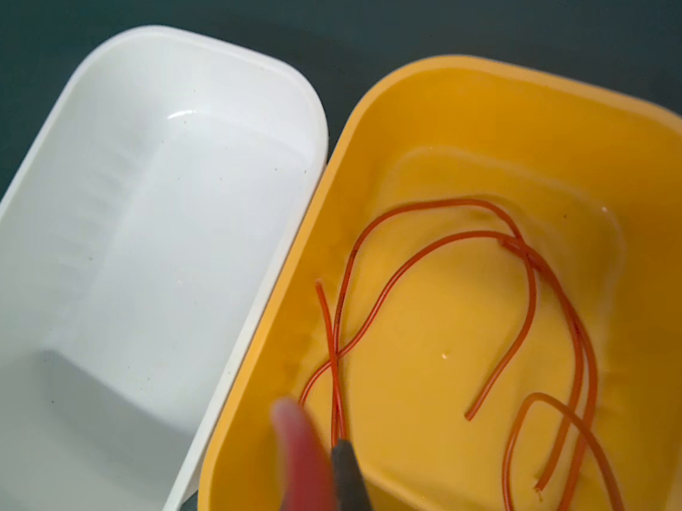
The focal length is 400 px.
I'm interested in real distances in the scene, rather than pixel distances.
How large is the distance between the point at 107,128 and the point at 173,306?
114mm

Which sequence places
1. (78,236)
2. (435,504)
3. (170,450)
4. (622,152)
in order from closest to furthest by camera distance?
1. (622,152)
2. (435,504)
3. (170,450)
4. (78,236)

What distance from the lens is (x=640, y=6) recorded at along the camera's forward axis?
244 millimetres

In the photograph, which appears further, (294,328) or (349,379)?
(349,379)

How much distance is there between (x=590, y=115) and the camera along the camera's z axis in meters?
0.181

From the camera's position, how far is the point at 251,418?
0.189 m

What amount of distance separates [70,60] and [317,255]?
28.2 centimetres

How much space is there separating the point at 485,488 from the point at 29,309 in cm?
27.8

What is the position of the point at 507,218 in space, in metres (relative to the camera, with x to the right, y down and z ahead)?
(0.091, -0.020, 0.224)

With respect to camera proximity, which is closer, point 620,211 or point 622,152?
point 622,152

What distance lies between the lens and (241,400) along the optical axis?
17.4 centimetres

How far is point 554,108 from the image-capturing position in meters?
0.186

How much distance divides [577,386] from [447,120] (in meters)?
0.143

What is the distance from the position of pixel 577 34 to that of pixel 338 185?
184mm

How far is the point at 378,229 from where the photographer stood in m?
0.238

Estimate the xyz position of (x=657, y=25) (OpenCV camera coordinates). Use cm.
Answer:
(18.8, -12.9, 24.0)

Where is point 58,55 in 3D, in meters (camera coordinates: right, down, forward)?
(-0.235, -0.156, 0.314)

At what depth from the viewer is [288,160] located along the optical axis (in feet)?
0.841

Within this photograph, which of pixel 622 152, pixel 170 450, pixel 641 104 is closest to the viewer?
pixel 641 104

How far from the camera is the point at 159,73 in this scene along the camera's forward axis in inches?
9.40

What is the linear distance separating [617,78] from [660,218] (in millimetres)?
96

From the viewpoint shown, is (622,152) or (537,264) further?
(537,264)

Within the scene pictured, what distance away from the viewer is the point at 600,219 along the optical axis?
21.9 centimetres
